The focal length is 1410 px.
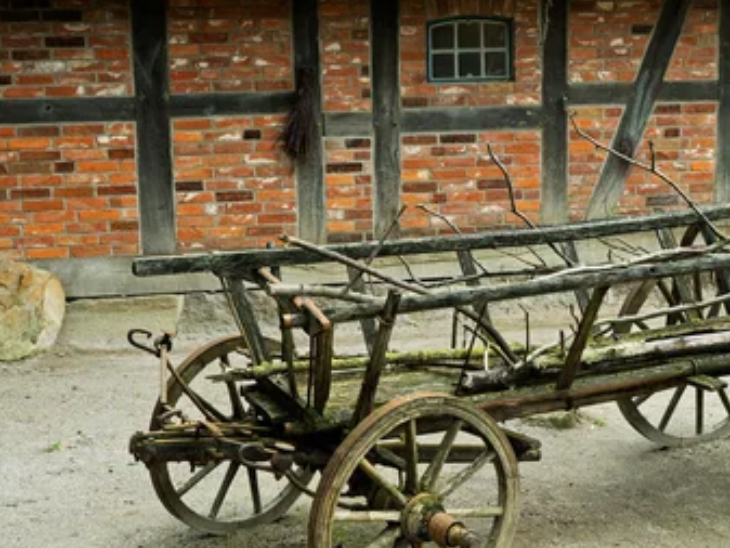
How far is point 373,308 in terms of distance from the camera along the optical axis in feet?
12.8

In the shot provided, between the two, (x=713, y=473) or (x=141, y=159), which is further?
(x=141, y=159)

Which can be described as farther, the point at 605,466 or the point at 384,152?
the point at 384,152

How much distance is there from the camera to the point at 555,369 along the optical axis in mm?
4420

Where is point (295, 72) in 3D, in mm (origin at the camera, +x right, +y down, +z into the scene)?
(-392, -1148, 8102)

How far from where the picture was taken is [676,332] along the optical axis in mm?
4885

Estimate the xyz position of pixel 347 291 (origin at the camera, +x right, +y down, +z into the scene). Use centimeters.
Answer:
(-5, 5, 422)

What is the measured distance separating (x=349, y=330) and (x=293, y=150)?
1166mm

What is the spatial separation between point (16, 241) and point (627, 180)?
3.54 m

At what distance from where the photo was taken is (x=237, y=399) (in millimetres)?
4606

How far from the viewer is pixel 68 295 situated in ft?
26.5

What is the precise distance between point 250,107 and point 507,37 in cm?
157

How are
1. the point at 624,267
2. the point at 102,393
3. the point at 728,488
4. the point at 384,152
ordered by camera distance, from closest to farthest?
1. the point at 624,267
2. the point at 728,488
3. the point at 102,393
4. the point at 384,152

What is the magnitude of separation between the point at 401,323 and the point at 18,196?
228 cm

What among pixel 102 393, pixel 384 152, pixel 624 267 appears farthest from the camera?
pixel 384 152

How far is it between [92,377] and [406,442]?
3.55 metres

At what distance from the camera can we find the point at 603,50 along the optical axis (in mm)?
8316

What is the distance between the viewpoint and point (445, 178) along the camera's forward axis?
827 cm

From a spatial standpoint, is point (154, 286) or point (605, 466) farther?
point (154, 286)

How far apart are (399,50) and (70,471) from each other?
3.46 meters

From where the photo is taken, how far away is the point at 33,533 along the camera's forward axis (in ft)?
16.7

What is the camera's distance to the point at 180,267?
14.3 ft

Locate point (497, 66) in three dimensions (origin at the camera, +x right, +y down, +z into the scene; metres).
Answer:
(0.78, -1.23, 8.30)
